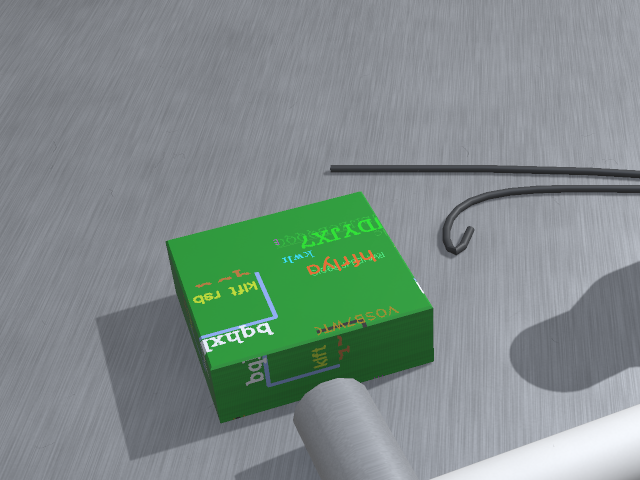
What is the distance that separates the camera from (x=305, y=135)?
515 mm

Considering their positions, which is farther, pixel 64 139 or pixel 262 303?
pixel 64 139

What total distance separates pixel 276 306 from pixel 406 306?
0.148 ft

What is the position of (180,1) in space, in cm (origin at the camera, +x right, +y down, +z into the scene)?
(-8.0, -13.8, 63.3)

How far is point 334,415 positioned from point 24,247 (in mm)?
184

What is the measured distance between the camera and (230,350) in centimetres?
36.7

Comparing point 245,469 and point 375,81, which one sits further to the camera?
point 375,81

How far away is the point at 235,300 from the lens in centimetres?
38.7

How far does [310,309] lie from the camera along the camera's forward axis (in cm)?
38.0

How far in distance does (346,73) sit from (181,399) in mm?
227

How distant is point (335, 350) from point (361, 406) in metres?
0.032

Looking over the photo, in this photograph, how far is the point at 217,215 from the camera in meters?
0.472

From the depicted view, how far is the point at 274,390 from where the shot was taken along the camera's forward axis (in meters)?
0.377

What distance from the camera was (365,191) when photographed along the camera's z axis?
47.7 cm

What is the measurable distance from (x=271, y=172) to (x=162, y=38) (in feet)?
0.483

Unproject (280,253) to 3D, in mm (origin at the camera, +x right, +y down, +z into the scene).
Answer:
(-15, 5, 405)

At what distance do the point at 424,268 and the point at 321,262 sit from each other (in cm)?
5.4

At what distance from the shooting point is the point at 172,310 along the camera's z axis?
0.426m

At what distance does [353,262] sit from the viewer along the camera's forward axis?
15.67 inches

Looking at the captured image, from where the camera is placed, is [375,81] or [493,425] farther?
[375,81]

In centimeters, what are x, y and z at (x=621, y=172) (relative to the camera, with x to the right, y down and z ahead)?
(12.9, -2.9, 47.0)
